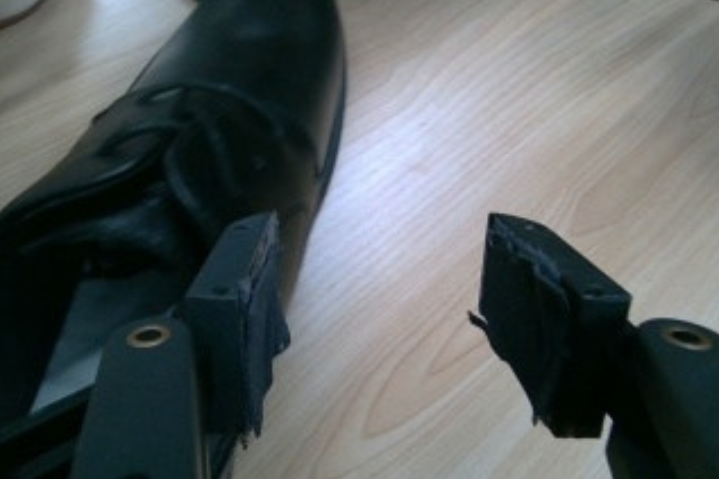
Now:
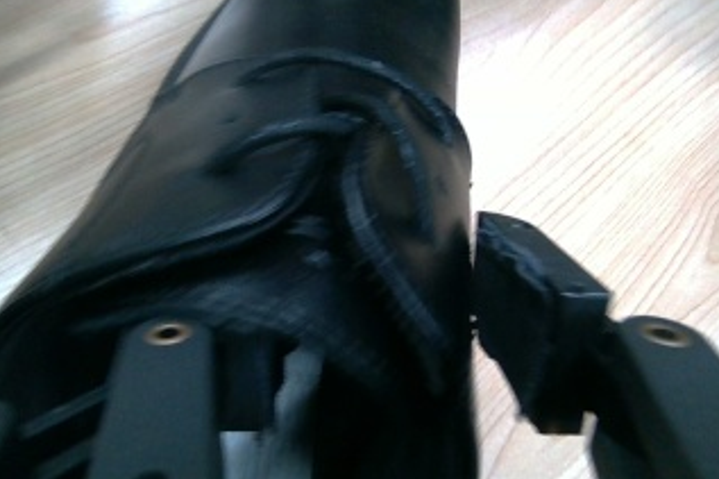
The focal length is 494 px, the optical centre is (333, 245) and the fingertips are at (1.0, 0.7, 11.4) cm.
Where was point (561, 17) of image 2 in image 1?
[451, 43]
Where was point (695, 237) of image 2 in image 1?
[560, 215]
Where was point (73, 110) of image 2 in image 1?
[51, 132]
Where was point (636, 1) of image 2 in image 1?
[517, 27]
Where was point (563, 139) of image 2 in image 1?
[449, 140]
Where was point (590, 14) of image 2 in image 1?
[477, 40]
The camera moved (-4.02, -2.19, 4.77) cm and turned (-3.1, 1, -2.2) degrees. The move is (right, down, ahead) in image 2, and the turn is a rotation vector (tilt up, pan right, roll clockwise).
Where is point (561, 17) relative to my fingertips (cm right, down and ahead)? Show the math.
Same point in image 1: (451, 43)
Lens distortion: small
With the camera's turn undone = (451, 43) rotated by (3.1, -1, 2.2) degrees = (453, 17)
Parallax in x = 453 - 561 = -108 px
Pixels from centre = 453 - 333 = 120 px
Depth = (focal length * move right - pixels from centre * move ahead) / parallax = (494 * (-4.02) - 120 * 4.77) / (-108) = (-1985.88 - 572.4) / (-108) = -2558.28 / (-108) = 23.7 cm
Right of the camera ~ 11.0 cm
Down from the camera ~ -11.1 cm
From the fingertips = (right, down, depth) - fingertips = (11.0, -11.1, 23.7) - (1.0, 0.7, 11.4) = (10.0, -11.8, 12.3) cm
Between the fingers? no
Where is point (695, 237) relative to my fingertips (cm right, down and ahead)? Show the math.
Same point in image 1: (560, 215)
Lens distortion: small
With the camera's turn undone = (560, 215) rotated by (3.1, -1, 2.2) degrees = (552, 197)
Parallax in x = 552 - 695 = -143 px
Pixels from centre = 552 - 333 = 219 px
Depth = (focal length * move right - pixels from centre * move ahead) / parallax = (494 * (-4.02) - 219 * 4.77) / (-143) = (-1985.88 - 1044.63) / (-143) = -3030.51 / (-143) = 21.2 cm
Right of the camera ~ 15.7 cm
Down from the camera ~ -0.4 cm
From the fingertips = (right, down, depth) - fingertips = (15.7, -0.4, 21.2) - (1.0, 0.7, 11.4) = (14.7, -1.1, 9.8) cm
Between the fingers? no
